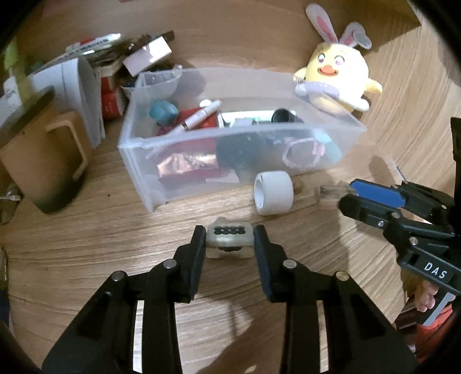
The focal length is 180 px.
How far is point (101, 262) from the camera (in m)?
0.112
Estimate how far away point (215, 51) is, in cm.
27.8
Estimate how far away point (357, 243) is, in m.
0.151
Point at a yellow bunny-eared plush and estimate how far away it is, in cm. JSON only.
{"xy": [335, 82], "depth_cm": 26.2}
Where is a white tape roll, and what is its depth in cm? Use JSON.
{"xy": [273, 193], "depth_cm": 13.8}
